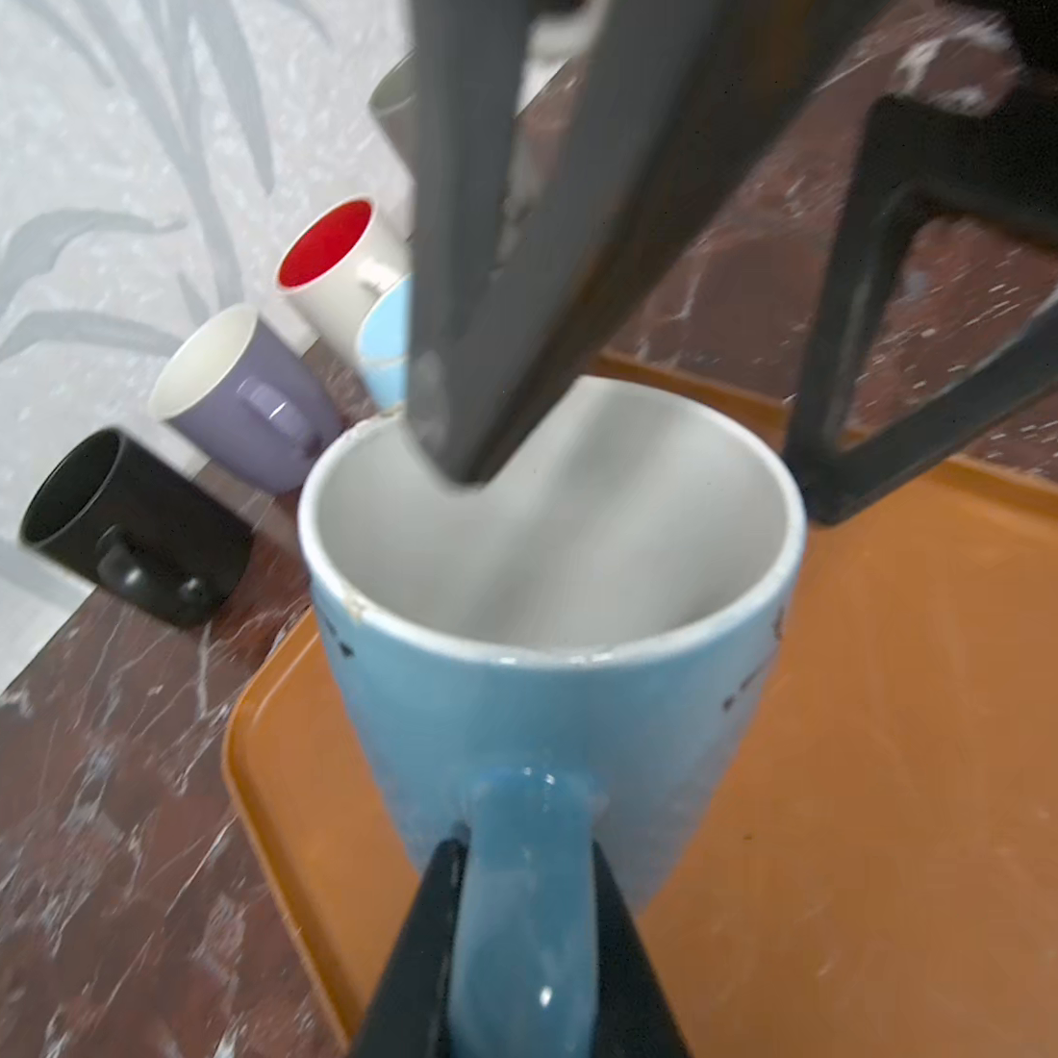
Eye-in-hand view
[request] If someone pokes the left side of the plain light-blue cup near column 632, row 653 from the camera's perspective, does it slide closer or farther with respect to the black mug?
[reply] farther
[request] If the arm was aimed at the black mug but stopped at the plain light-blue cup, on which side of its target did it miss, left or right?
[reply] right
